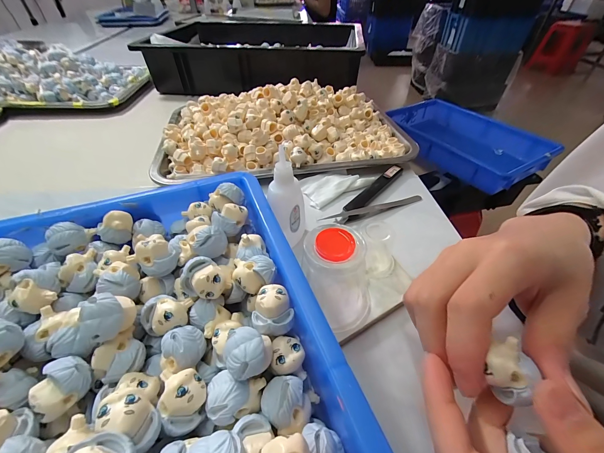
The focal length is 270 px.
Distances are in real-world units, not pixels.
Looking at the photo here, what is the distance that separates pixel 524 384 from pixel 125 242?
26.1 centimetres

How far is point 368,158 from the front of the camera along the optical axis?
0.362m

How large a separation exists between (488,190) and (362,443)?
2.050 ft

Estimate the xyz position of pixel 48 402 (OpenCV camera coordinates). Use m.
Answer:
(-0.123, 0.085, 0.132)

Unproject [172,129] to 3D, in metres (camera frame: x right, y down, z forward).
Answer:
(-0.183, -0.138, 0.386)

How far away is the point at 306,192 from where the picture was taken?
326mm

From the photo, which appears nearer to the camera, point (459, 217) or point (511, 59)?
point (459, 217)

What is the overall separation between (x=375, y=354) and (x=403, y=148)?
0.912ft

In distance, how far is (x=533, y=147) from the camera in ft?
2.173

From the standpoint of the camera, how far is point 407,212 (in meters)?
0.304

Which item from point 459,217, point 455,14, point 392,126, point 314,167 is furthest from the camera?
point 455,14

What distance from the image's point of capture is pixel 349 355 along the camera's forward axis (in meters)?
0.190

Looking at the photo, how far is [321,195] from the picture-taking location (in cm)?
31.7

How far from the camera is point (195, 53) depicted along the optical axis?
518 millimetres

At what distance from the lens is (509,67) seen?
2.111m

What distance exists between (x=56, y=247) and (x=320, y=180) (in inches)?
9.97

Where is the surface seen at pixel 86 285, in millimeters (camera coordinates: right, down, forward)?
(-148, 41, 188)

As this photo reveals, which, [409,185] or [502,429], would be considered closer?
[502,429]

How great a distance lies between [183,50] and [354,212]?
1.561 feet

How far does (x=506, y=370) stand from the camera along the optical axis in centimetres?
11.9

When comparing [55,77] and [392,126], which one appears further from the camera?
[55,77]

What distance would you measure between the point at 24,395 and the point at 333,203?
0.275 m

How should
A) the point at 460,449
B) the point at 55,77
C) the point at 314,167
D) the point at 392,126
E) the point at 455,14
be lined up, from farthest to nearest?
the point at 455,14
the point at 55,77
the point at 392,126
the point at 314,167
the point at 460,449
